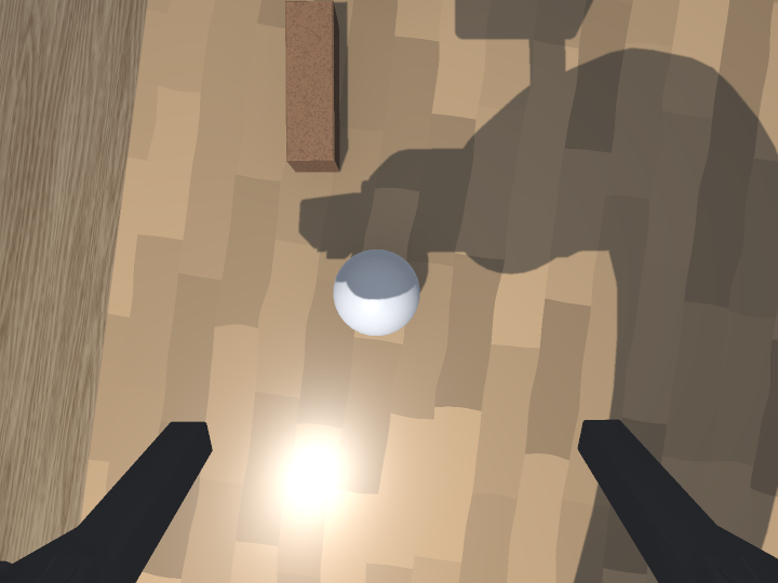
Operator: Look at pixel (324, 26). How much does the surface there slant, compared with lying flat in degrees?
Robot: 0°.
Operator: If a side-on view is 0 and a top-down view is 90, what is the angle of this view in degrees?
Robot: 89°.
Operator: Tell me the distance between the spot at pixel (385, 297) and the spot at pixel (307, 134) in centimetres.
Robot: 9.0 centimetres.
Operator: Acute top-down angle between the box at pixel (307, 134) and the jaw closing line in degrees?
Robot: 90°.
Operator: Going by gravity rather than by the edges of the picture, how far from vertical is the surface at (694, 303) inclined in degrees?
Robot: 90°.
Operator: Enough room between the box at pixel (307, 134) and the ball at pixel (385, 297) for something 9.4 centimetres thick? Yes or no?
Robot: No.
